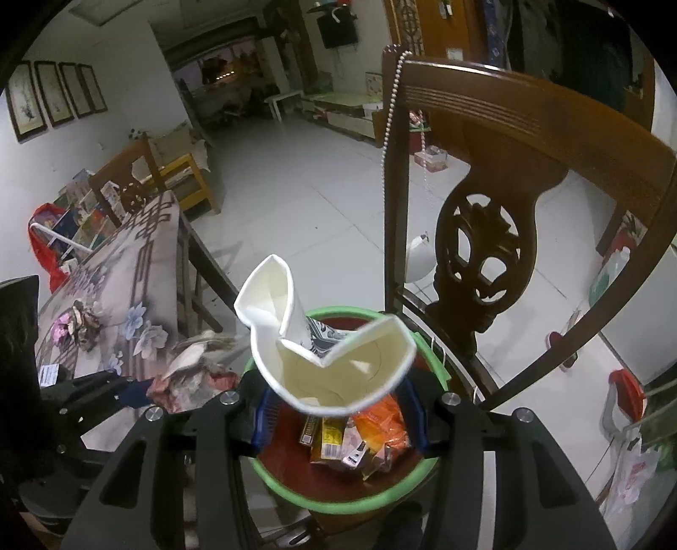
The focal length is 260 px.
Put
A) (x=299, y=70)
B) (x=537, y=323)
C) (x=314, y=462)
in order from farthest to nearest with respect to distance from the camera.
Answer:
1. (x=299, y=70)
2. (x=537, y=323)
3. (x=314, y=462)

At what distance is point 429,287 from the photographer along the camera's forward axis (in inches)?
44.56

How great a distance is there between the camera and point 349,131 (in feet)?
8.01

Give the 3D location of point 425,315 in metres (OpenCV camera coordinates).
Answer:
(0.172, 0.061, 0.496)

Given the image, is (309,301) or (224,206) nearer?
(309,301)

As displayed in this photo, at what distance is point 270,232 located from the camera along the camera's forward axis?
5.294ft

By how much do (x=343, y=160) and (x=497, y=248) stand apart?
2.10 m

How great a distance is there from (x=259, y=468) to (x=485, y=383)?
39.4 centimetres

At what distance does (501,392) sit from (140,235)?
2.616 ft

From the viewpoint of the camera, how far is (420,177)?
1.71 m

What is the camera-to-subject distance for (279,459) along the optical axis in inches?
11.74

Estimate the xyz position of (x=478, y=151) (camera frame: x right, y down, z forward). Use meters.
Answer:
(0.165, -0.159, 0.246)

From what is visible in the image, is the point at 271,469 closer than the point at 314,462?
Yes

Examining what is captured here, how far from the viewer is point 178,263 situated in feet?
1.41

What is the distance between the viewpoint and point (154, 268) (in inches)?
14.43

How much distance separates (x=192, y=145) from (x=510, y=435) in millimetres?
3525

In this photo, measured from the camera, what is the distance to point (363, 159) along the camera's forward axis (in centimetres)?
204.4
